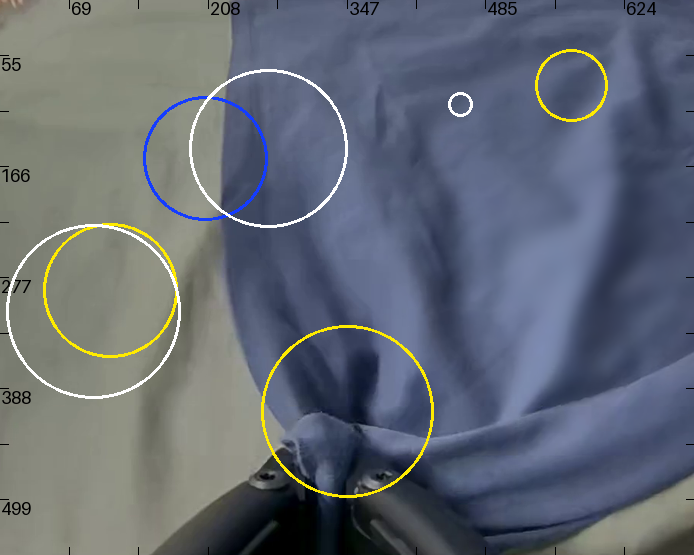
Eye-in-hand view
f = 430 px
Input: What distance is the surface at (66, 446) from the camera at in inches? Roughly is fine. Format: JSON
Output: {"result_in": 5}
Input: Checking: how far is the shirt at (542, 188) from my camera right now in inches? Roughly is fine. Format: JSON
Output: {"result_in": 7}
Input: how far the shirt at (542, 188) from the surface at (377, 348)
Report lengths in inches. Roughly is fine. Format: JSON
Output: {"result_in": 4}
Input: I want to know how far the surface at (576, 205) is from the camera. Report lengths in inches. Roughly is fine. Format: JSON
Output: {"result_in": 7}
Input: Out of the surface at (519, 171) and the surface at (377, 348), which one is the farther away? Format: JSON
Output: {"result": "surface at (519, 171)"}
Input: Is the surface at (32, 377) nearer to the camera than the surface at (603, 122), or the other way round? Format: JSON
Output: {"result": "surface at (32, 377)"}
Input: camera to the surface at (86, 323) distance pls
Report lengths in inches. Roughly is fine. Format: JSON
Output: {"result_in": 7}
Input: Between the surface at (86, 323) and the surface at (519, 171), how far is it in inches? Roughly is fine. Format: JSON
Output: {"result_in": 8}
